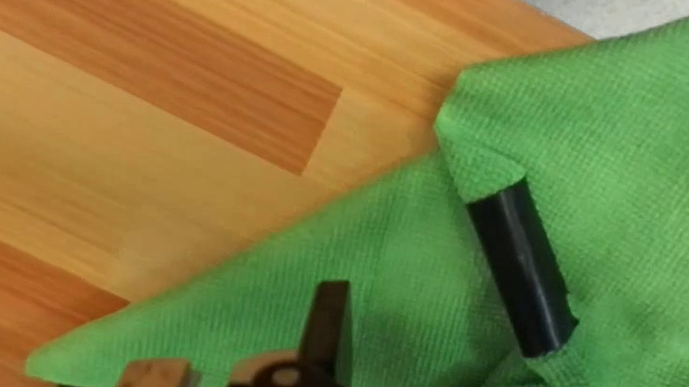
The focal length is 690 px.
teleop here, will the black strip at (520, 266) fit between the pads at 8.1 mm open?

No

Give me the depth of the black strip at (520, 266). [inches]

8.0 in

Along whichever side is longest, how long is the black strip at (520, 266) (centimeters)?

5.1 cm

